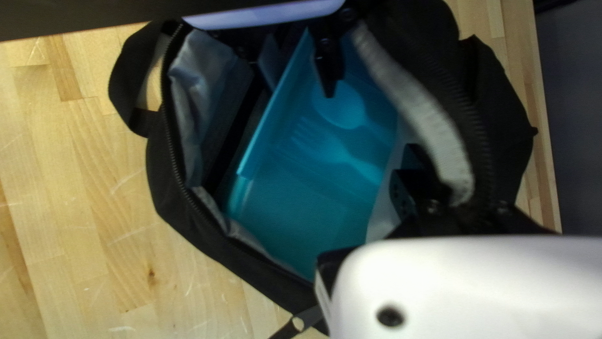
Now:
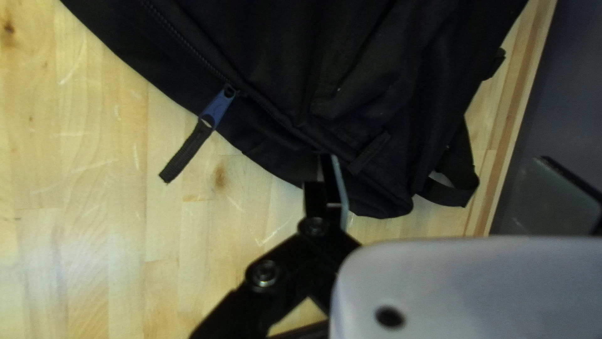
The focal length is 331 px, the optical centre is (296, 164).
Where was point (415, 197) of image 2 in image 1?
hidden
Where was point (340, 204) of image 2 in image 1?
on the gripper
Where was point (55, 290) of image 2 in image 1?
out of view
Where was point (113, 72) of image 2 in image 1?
[215, 272]
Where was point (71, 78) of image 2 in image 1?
[191, 288]
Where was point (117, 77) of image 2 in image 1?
[218, 274]
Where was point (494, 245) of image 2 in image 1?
on the gripper
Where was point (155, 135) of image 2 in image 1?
[252, 303]
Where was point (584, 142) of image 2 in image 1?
out of view
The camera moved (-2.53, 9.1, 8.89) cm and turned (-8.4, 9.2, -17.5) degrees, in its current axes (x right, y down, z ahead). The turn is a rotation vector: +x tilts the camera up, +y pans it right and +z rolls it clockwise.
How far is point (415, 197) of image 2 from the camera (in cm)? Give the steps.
In image 1: hidden, so can't triangulate
Depth ≈ 43.5 cm
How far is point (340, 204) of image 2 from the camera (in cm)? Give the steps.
In image 1: it moves with the camera, so can't triangulate
Depth ≈ 11.0 cm
